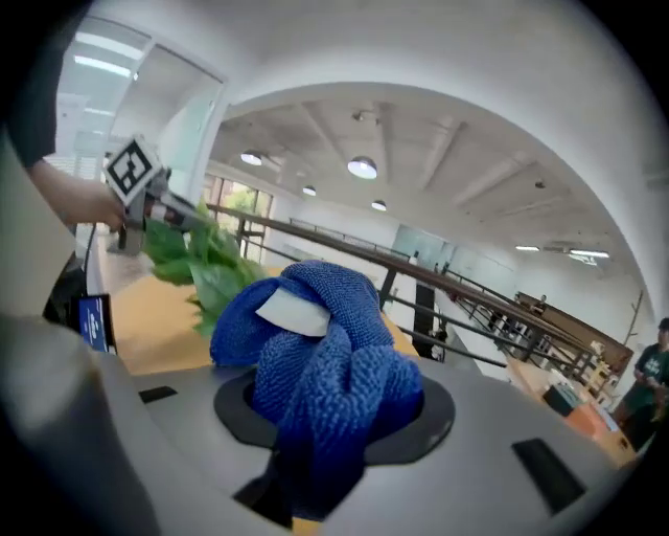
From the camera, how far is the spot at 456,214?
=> Roughly 5.10 metres from the viewpoint.
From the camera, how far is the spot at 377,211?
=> Roughly 6.13 metres from the viewpoint.
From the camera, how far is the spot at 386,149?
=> Roughly 3.73 metres from the viewpoint.
